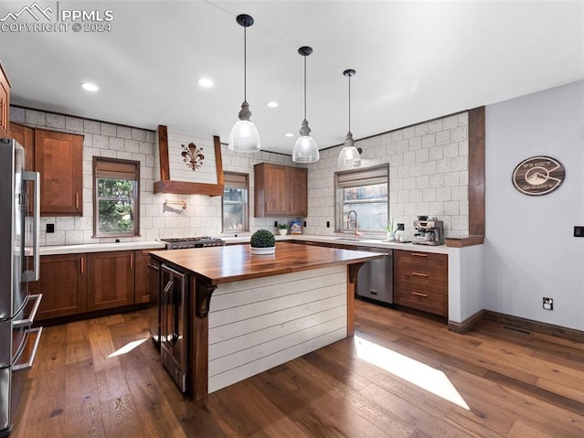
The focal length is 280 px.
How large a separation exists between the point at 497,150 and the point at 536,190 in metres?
0.62

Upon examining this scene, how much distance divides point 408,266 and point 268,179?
9.70 feet

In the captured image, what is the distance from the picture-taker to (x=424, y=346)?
277cm

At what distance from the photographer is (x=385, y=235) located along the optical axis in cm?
468

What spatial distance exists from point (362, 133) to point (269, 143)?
167 cm

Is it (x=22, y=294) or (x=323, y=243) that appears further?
(x=323, y=243)

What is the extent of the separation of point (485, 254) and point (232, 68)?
3600 millimetres

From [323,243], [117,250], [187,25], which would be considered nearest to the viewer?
[187,25]

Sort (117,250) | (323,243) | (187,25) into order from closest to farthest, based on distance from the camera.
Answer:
(187,25), (117,250), (323,243)

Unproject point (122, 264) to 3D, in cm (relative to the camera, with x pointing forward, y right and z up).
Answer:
(370, -223, -60)

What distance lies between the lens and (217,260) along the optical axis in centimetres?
230

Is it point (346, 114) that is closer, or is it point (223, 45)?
point (223, 45)

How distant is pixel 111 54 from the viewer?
2362 mm

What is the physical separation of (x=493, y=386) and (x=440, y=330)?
1070mm

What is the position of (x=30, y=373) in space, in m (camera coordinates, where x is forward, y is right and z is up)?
(2.25, -2.08, -1.23)

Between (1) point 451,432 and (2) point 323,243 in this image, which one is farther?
(2) point 323,243

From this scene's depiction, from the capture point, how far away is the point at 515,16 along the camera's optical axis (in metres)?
1.93

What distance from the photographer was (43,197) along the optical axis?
11.0 ft

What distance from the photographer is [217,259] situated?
2.36 metres

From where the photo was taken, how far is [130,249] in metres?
3.75

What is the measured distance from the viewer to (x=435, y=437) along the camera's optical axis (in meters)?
1.60

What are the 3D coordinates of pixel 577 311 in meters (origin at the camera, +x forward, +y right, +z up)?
(2.88, 2.89, -0.94)

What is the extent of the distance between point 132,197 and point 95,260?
1154 mm
